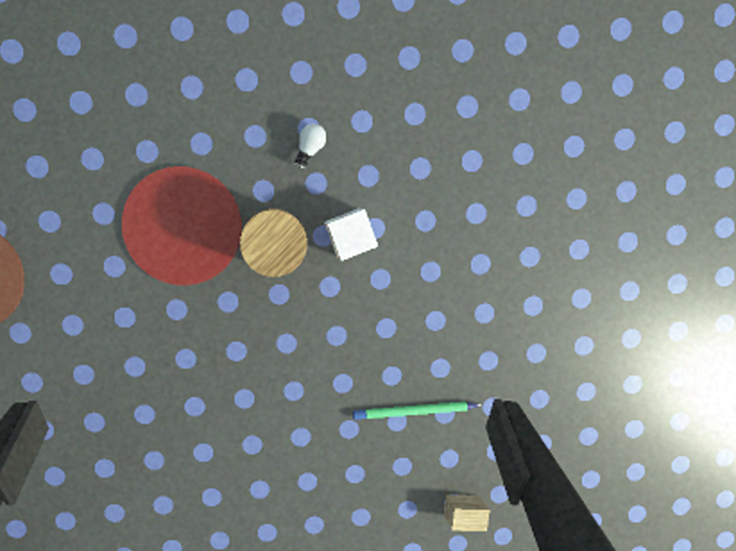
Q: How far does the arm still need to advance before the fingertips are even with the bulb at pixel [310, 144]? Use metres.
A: 0.329 metres
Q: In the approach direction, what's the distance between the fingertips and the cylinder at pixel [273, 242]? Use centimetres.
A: 26.9 centimetres
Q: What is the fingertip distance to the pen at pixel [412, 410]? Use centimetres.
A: 38.3 centimetres
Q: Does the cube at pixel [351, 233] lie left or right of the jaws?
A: Right
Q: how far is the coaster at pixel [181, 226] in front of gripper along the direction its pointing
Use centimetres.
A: 30.6 centimetres
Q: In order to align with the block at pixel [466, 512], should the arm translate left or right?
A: Right
